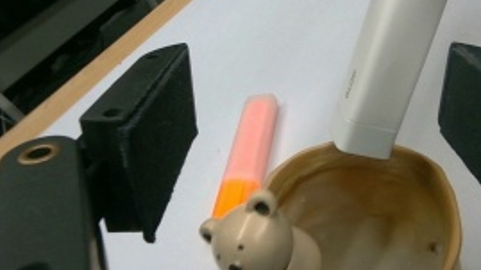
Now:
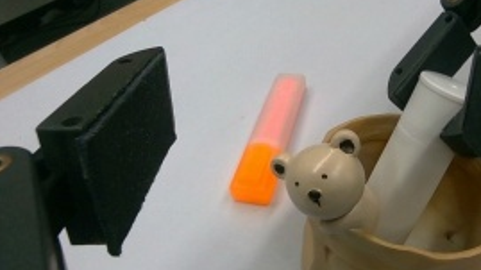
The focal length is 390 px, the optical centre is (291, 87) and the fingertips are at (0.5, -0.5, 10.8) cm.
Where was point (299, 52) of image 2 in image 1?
[270, 67]
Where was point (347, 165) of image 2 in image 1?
[265, 228]
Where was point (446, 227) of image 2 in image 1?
[427, 239]
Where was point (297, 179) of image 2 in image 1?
[219, 251]
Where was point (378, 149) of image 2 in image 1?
[331, 177]
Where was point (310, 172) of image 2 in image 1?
[229, 243]
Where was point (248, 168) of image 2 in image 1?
[223, 208]
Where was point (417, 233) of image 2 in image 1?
[394, 252]
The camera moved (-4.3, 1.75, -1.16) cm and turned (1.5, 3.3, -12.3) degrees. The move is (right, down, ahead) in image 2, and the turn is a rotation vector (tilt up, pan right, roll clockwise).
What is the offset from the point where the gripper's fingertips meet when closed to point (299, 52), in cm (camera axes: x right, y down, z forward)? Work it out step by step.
Match in image 1: (270, 67)
Lens distortion: small
Without the rotation = (270, 67) rotated by (-1.5, -3.3, 12.3) degrees = (251, 71)
Shift in x = 251 − 299 = -48 px
Pixels from centre = 251 − 291 = -40 px
Depth = (focal length × move right − pixels from centre × move ahead) / shift = (390 × (-4.3) − (-40) × (-1.16)) / (-48) = (-1677 − 46.4) / (-48) = -1723.4 / (-48) = 35.9 cm
Right of the camera = (x − centre x) × depth / focal length = (299 − 291) × 35.9 / 390 = 0.7 cm
Down from the camera = (y − centre y) × depth / focal length = (52 − 87) × 35.9 / 390 = -3.2 cm
From the fingertips = (right, down, depth) − fingertips = (0.7, -3.2, 35.9) − (0.5, -0.5, 10.8) = (0.2, -2.7, 25.1) cm
Between the fingers? no
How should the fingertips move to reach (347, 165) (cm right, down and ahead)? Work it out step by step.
Match in image 1: (265, 228)
Lens distortion: small
Without the rotation = (265, 228) rotated by (-1.5, -3.3, 12.3) degrees = (211, 229)
Shift in x = 211 − 347 = -136 px
Pixels from centre = 211 − 291 = -80 px
Depth = (focal length × move right − pixels from centre × move ahead) / shift = (390 × (-4.3) − (-80) × (-1.16)) / (-136) = (-1677 − 92.8) / (-136) = -1769.8 / (-136) = 13.0 cm
Right of the camera = (x − centre x) × depth / focal length = (347 − 291) × 13.0 / 390 = 1.9 cm
Down from the camera = (y − centre y) × depth / focal length = (165 − 87) × 13.0 / 390 = 2.6 cm
From the fingertips = (right, down, depth) − fingertips = (1.9, 2.6, 13.0) − (0.5, -0.5, 10.8) = (1.4, 3.1, 2.2) cm
Between the fingers? no
